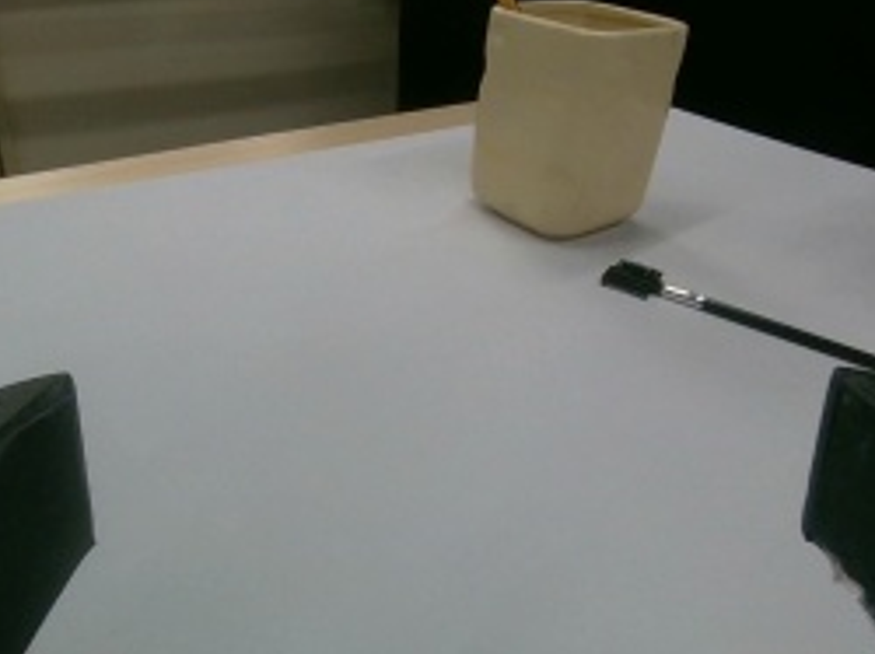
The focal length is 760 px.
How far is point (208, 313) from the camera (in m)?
0.337
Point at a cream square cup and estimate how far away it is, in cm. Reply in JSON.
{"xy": [579, 57], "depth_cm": 36.5}
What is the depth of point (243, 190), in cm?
45.6
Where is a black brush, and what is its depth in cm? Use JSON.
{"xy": [631, 278], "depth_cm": 38.0}
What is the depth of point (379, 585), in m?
0.217
